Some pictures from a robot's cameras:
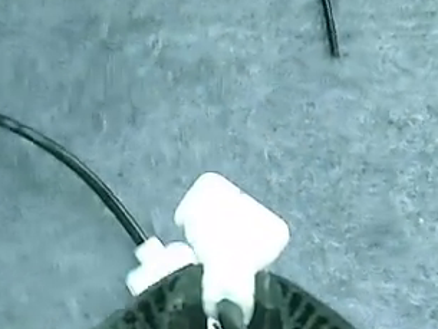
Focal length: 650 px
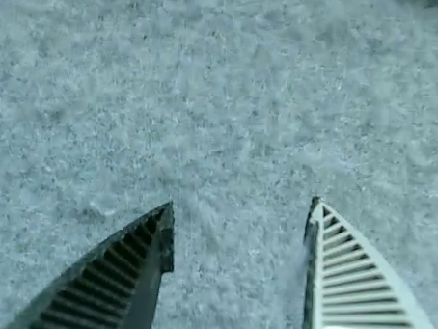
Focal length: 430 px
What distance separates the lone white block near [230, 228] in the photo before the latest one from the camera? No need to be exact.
Roughly 14 cm.

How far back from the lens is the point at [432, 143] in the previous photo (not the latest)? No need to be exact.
Roughly 26 cm.

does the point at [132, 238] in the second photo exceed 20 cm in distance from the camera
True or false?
False.

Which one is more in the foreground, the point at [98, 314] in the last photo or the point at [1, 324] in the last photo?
The point at [98, 314] in the last photo.

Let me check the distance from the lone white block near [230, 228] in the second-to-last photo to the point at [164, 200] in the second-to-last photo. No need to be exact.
Roughly 15 cm.

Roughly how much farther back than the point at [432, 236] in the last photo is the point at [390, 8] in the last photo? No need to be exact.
Roughly 3 cm.

